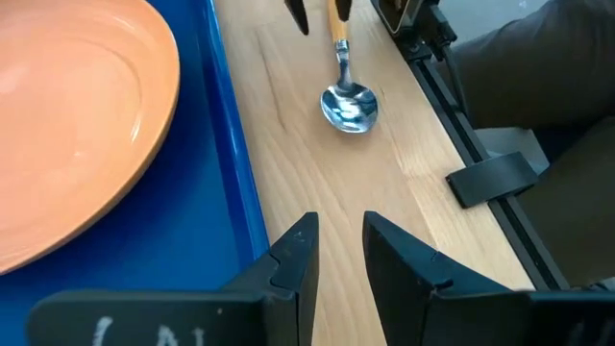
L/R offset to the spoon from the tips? 0.8 inches right
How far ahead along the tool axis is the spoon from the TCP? 5.8 inches
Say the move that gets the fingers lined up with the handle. 0.6 inches right / 3.2 inches up
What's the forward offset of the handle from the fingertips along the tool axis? 8.2 inches
